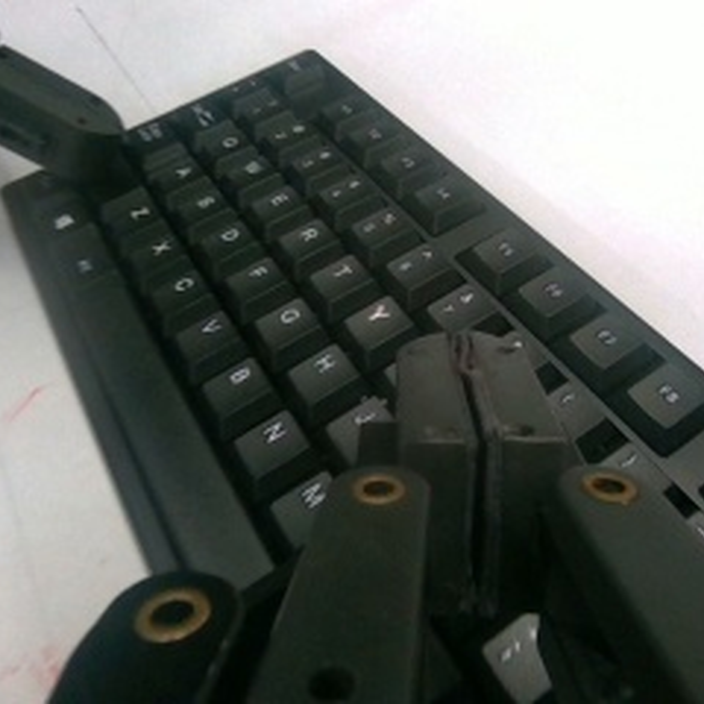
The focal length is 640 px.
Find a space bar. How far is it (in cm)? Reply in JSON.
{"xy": [218, 550], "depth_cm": 13.3}
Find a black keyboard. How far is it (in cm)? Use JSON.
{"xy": [297, 242], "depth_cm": 18.1}
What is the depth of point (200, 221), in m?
0.192
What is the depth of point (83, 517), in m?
0.159
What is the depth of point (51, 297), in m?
0.186
